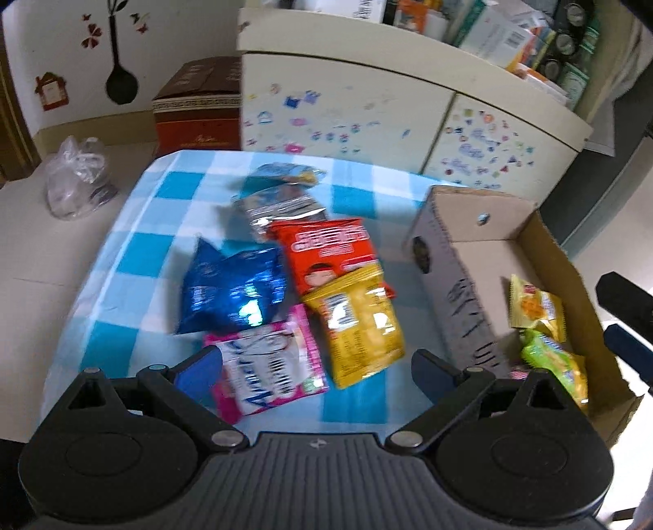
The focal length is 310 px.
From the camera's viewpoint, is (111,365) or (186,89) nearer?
(111,365)

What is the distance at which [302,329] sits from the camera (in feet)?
0.734

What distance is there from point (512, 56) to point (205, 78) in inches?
21.62

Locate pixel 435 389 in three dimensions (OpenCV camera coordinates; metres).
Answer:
(0.049, 0.045, 0.113)

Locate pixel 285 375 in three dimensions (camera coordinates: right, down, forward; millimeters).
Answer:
(-24, 69, 212)

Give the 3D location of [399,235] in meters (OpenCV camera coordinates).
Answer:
(0.093, -0.051, 0.334)

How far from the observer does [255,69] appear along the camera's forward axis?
11.47 inches

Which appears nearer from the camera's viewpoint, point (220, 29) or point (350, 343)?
point (350, 343)

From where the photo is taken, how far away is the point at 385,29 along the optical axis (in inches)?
9.61

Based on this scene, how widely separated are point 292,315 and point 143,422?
0.542 feet

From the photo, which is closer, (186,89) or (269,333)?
(269,333)

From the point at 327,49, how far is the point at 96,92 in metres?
0.881

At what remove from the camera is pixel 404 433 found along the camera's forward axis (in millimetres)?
62

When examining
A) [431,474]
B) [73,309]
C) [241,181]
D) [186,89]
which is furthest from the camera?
[186,89]

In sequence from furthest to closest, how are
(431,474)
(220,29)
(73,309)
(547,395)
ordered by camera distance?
(220,29) > (73,309) > (547,395) > (431,474)

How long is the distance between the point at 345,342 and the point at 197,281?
0.400ft

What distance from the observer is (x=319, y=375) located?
0.222 metres

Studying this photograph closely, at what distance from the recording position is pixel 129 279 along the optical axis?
0.851 ft

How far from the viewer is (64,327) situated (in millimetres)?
224

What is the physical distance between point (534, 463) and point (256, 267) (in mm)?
223

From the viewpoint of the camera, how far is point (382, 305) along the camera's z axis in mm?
241

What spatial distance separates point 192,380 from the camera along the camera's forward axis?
11.0cm

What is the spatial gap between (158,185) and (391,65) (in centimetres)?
32.0
